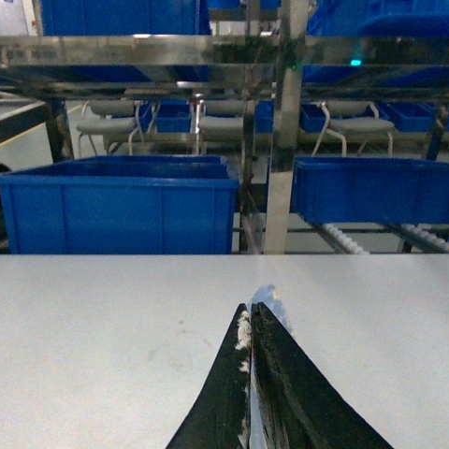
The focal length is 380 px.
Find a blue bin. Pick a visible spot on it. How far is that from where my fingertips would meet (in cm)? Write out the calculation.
Where the fingertips would meet: at (247, 316), depth ≈ 10.0 cm
Blue bin: at (65, 208), depth ≈ 70.9 cm
Ahead = object depth − fingertip depth = 70.9 − 10.0 = 60.9 cm
Right of the fingertips ≈ -29.1 cm
Down from the fingertips ≈ -6.7 cm
Total distance = √(ahead² + right² + down²) = √(60.9² + (-29.1)² + (-6.7)²) = 67.8 cm
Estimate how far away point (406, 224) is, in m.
1.106
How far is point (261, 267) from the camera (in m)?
0.641
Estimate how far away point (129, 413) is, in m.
0.384
